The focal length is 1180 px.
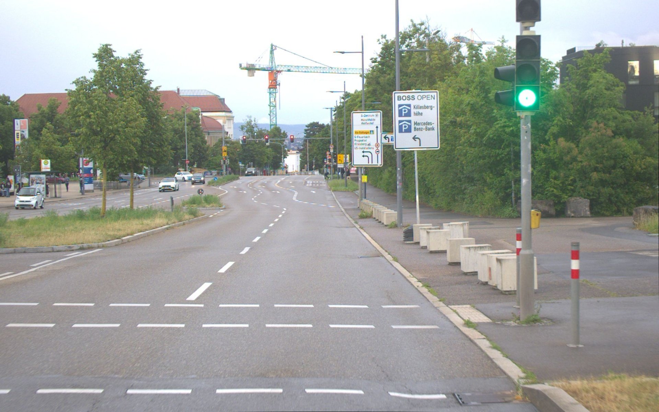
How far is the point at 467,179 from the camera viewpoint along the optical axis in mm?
53654

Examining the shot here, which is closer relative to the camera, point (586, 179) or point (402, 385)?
point (402, 385)

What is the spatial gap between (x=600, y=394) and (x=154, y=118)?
37166 mm

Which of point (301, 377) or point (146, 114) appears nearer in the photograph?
point (301, 377)

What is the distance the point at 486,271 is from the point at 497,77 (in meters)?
28.9

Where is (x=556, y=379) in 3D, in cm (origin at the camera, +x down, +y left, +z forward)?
(140, -182, 932)

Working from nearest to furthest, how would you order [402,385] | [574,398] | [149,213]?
[574,398] → [402,385] → [149,213]

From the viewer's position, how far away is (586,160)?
149 ft

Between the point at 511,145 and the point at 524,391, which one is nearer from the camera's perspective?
the point at 524,391

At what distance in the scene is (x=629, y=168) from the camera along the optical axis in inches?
1776

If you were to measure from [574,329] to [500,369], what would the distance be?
101 inches

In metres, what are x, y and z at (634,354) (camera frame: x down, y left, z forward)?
(1.36, -2.75, 10.53)

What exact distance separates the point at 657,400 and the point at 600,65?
139ft

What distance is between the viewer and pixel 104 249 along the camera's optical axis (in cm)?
2696

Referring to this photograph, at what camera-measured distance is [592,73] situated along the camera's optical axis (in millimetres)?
48612

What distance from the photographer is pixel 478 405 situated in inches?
339

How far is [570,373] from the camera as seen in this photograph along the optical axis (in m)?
9.71

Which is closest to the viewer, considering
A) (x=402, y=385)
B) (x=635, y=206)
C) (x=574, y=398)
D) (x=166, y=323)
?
(x=574, y=398)

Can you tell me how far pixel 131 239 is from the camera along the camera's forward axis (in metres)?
30.4

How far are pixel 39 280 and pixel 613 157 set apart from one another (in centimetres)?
3080

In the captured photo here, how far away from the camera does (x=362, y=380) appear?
9.52 meters

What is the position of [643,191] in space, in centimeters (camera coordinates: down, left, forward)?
(-39, -1235, 4587)

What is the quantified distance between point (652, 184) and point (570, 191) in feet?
11.2
